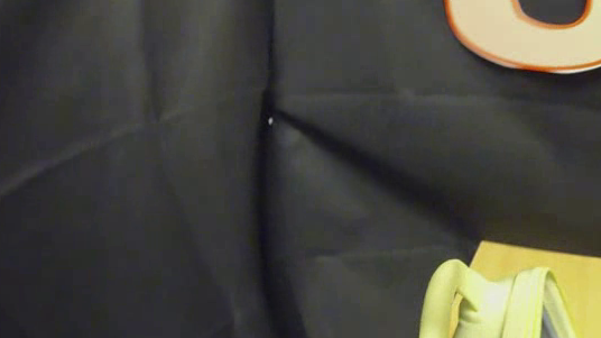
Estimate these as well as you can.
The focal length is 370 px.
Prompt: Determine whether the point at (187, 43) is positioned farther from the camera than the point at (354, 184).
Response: nope

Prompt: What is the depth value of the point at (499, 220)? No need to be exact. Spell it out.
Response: five hundred ninety-seven millimetres

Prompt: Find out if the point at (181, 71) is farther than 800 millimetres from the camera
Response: nope

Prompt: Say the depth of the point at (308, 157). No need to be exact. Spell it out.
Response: seven hundred forty millimetres

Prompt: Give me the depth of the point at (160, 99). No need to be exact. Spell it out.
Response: five hundred eighty millimetres

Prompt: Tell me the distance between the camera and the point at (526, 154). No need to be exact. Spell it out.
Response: five hundred three millimetres

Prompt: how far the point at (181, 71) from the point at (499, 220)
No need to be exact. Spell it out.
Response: six hundred sixty-five millimetres

